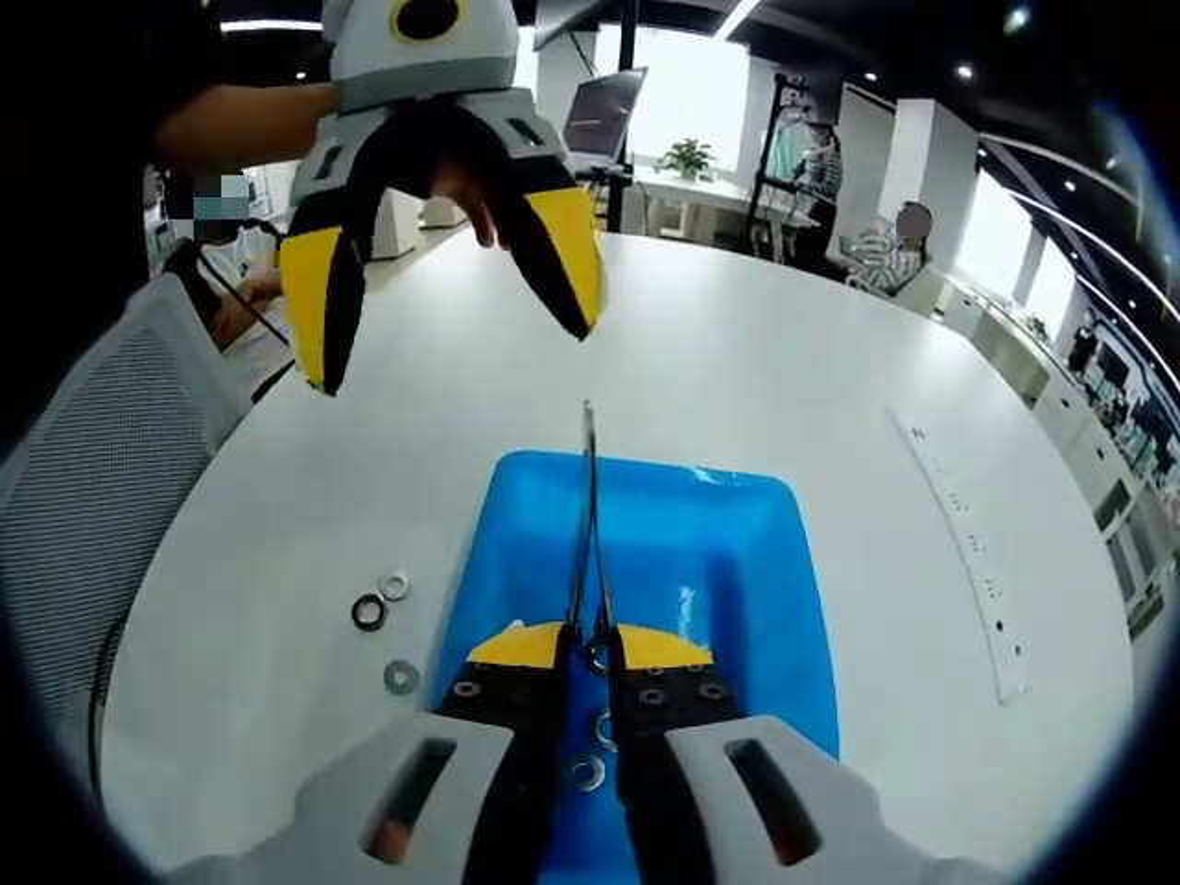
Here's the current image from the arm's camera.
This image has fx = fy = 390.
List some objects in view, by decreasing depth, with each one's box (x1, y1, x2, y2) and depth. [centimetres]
- green potted plant: [656, 138, 715, 181], 224.6 cm
- blue plastic tray: [431, 452, 839, 885], 17.6 cm
- metal ring washer: [376, 570, 411, 603], 15.9 cm
- metal ring washer: [384, 658, 420, 695], 12.9 cm

